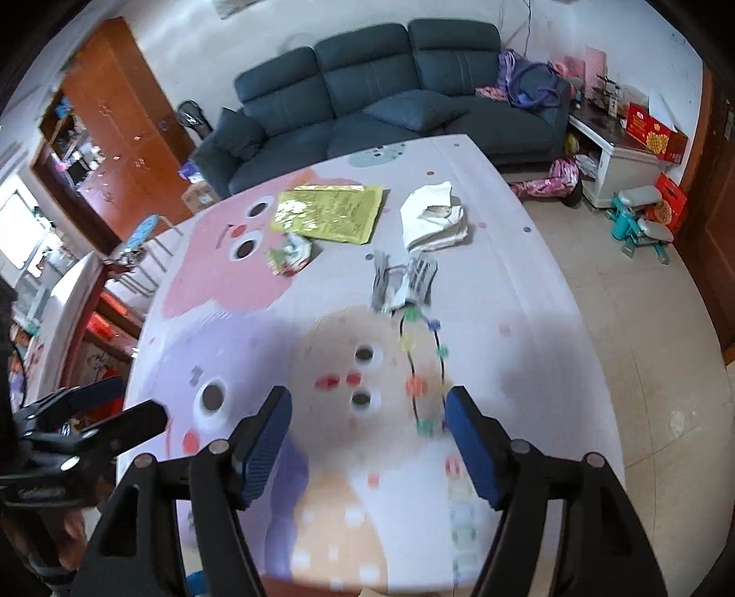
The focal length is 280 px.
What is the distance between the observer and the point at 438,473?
0.642 feet

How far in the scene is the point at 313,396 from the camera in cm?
25.7

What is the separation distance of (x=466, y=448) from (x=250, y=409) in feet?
0.79

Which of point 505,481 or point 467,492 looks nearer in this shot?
point 505,481

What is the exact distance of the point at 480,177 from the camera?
0.37 m

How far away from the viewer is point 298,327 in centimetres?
30.4

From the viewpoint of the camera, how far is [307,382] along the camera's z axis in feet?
0.88

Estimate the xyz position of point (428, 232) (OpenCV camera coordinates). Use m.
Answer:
(0.062, -0.088, 0.281)

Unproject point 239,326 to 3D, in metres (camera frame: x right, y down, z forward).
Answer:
(-0.163, 0.012, 0.329)

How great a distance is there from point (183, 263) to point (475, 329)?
517 millimetres

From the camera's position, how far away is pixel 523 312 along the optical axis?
9.73 inches

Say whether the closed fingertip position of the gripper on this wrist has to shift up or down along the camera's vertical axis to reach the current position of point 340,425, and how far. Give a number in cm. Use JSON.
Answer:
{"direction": "down", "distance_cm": 6.0}

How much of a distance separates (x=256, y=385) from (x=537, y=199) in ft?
4.99

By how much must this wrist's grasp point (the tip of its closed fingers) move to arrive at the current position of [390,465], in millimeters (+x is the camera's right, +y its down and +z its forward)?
(16, 86, 79)

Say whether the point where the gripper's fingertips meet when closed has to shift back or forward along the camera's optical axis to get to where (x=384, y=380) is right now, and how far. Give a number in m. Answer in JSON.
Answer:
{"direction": "forward", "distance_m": 0.120}

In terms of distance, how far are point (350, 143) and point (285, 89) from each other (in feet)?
2.50

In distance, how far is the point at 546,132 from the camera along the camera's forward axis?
962mm

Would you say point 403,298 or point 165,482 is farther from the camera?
point 403,298

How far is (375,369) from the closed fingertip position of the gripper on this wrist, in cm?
12.8

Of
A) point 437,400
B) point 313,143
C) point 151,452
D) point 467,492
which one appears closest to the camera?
point 467,492

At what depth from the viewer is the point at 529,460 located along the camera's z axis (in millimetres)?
69

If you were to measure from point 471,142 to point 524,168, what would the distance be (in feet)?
3.73

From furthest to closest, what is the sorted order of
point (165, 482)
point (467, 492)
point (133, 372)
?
1. point (133, 372)
2. point (467, 492)
3. point (165, 482)

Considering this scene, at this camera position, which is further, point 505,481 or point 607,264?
point 607,264

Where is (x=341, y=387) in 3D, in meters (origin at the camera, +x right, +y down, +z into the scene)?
(-0.025, 0.066, 0.255)

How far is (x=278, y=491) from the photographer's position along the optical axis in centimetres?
21.4

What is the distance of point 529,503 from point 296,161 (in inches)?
56.37
